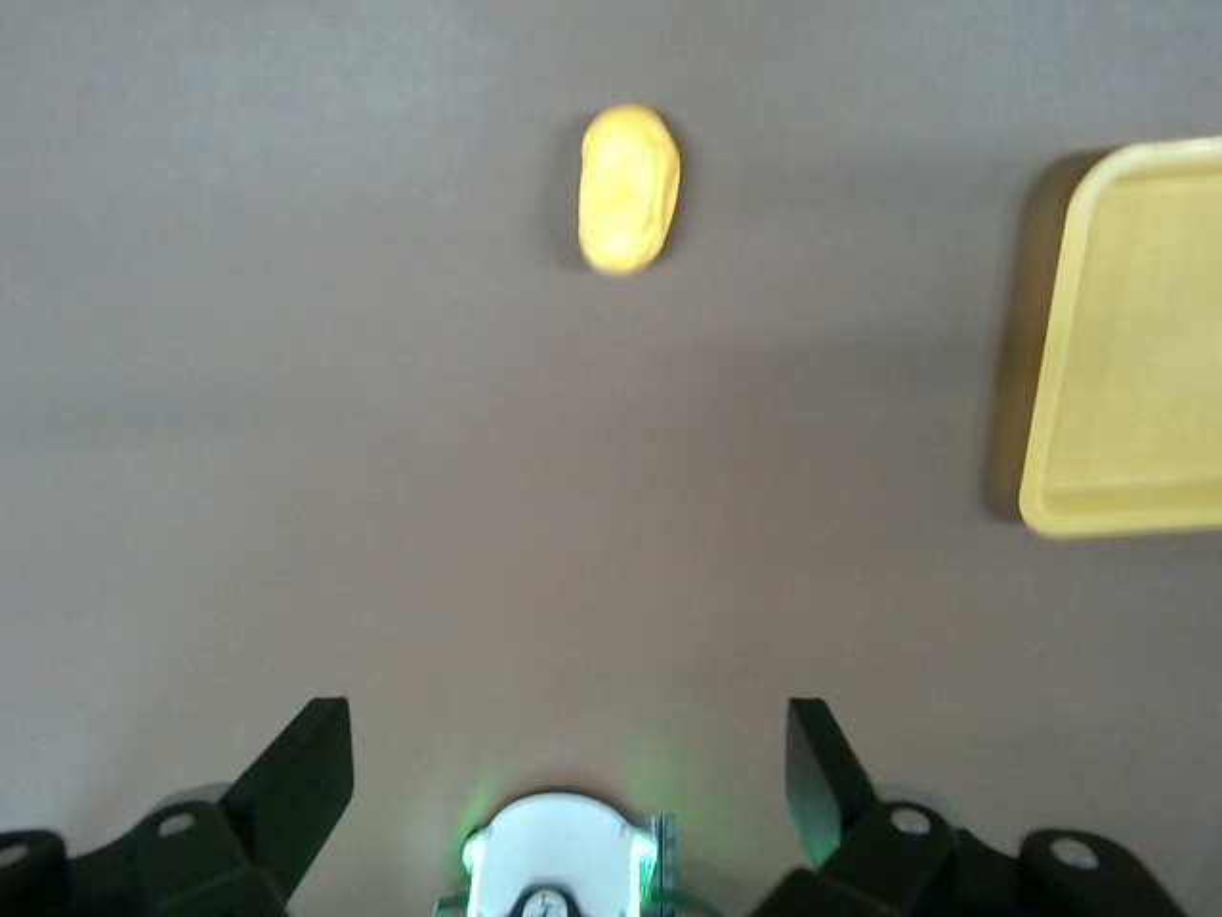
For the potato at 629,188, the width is 57 millimeters.
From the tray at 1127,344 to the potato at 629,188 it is 351 millimeters.
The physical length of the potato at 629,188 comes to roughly 96 millimeters.
